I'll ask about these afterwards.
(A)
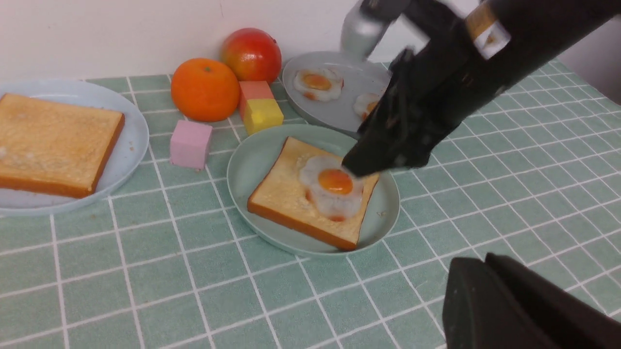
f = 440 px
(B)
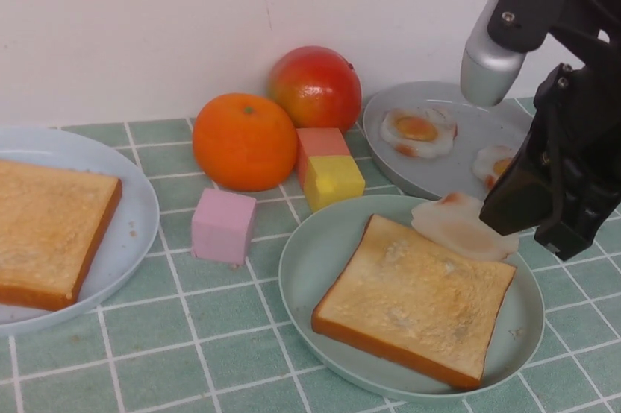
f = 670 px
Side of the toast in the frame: left.
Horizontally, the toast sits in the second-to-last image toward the left.
